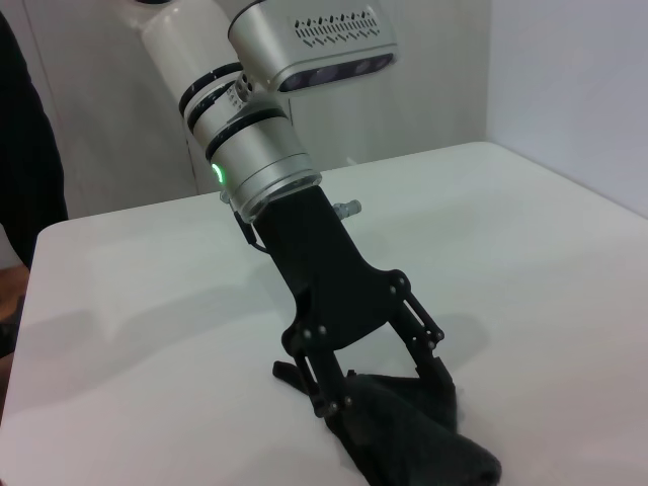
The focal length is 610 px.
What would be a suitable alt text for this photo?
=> A silver and black robot arm reaches down to a dark cloth on a white table.
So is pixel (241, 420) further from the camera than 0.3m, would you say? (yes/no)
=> Yes.
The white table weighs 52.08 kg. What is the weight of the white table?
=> 52.08 kg
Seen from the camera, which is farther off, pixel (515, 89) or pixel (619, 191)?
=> My answer is pixel (515, 89).
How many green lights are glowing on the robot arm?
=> There is one green light glowing on the arm.
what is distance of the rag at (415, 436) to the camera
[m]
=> Looks like 0.341m.
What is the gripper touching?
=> A dark, crumpled cloth
